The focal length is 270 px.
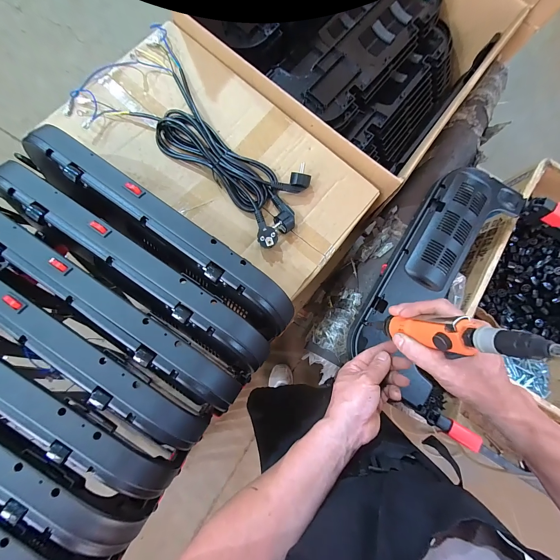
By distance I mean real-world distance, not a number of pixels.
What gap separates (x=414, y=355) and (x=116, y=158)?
580 mm

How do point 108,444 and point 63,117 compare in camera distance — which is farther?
point 63,117

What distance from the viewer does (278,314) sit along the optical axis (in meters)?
0.378

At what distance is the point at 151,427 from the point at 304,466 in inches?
7.74

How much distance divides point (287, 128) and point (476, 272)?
518 mm

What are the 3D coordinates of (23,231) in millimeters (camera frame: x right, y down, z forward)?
(-331, -62, 344)

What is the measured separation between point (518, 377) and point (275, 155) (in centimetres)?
79.7

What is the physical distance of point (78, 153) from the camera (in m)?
0.368

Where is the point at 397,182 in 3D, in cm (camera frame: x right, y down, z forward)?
(21.4, -17.8, 48.5)

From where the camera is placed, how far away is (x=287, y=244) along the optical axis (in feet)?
1.602

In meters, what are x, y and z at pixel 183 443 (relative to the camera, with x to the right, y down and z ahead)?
(-0.127, 0.215, 0.351)

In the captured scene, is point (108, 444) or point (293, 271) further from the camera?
point (293, 271)

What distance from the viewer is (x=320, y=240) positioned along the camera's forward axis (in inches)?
19.26

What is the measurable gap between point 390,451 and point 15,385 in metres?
0.491

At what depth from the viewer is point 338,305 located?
550mm

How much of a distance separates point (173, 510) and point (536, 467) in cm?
146.1

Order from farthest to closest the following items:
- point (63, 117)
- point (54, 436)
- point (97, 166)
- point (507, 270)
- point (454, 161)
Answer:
point (507, 270) > point (454, 161) > point (63, 117) > point (97, 166) > point (54, 436)

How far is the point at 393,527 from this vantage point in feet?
0.791

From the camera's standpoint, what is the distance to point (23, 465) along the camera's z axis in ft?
0.986

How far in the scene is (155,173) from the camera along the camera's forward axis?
19.12 inches

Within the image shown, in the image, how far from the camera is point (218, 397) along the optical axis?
35.8 cm

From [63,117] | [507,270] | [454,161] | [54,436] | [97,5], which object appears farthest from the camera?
[97,5]
